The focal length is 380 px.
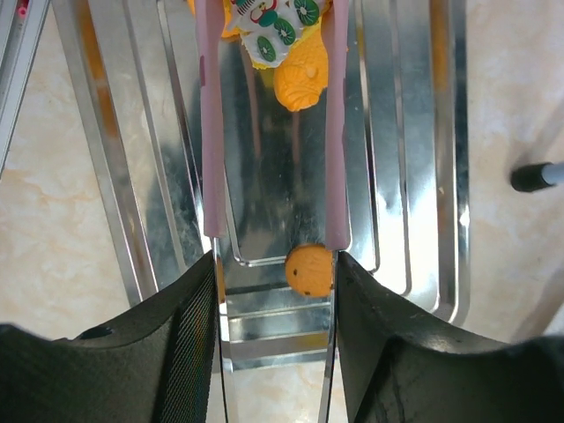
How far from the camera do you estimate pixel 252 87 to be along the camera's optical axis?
261mm

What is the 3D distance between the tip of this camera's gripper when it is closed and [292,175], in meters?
0.135

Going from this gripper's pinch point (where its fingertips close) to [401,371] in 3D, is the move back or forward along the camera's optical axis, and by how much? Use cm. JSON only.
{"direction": "back", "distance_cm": 7.8}

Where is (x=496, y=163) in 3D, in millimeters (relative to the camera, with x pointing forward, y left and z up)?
(276, -156, 35)

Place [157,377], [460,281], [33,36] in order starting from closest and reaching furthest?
1. [157,377]
2. [33,36]
3. [460,281]

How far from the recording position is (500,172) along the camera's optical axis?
0.913 ft

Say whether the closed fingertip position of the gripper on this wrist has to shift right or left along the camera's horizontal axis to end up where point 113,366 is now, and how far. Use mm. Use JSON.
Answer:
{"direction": "left", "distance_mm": 20}

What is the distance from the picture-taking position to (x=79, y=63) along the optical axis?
254 millimetres

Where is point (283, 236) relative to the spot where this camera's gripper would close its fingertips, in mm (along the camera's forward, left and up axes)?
(139, -3, 0)

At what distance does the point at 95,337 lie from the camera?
0.229 ft

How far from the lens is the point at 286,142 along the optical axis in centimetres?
27.1

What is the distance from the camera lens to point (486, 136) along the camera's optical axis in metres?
0.272

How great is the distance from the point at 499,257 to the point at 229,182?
0.705 ft

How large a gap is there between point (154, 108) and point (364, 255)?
0.613 ft

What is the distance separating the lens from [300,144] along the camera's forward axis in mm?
271

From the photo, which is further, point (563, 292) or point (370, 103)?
point (563, 292)

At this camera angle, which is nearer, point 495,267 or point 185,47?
point 185,47

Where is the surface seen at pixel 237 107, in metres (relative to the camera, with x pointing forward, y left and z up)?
(0.264, 0.031, 0.072)

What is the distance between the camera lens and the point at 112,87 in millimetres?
259

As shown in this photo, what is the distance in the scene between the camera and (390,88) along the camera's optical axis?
26.3 cm

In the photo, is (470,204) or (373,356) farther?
(470,204)

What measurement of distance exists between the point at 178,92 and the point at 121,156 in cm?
6.2

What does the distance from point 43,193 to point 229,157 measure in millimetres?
142

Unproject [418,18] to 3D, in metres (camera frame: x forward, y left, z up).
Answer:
(0.252, -0.090, 0.128)

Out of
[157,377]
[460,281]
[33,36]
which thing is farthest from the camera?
[460,281]

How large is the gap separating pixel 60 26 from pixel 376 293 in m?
0.267

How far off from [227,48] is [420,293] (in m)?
0.232
